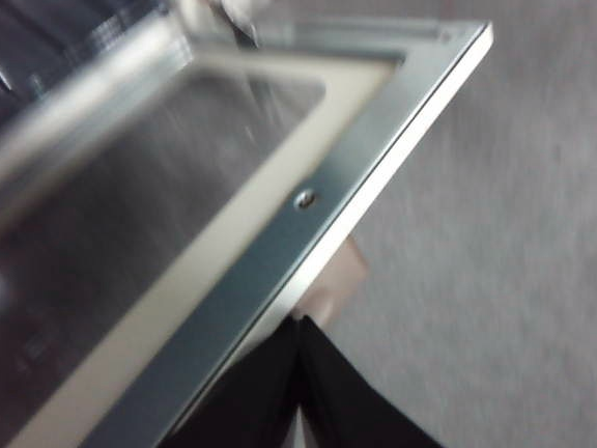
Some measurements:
- Guess how far the spot at pixel x=268, y=418 is from the lens.
- Approx. 3.2 inches
- Guess how far the spot at pixel x=434, y=182 is from the lens.
- Approx. 11.6 inches
- Guess how far the handle at x=338, y=279 is from the lens.
- Approx. 4.9 inches
- Guess how far the spot at pixel x=12, y=295 is from the lens.
- Approx. 9.2 inches
- Guess how far the spot at pixel x=311, y=182 is from the lens.
- Approx. 5.2 inches
- Guess how far the spot at pixel x=185, y=47 is from the lens.
- Approx. 10.4 inches
- Please estimate how far the spot at pixel x=311, y=182 lies from the handle at x=338, y=279.
- Approx. 1.1 inches
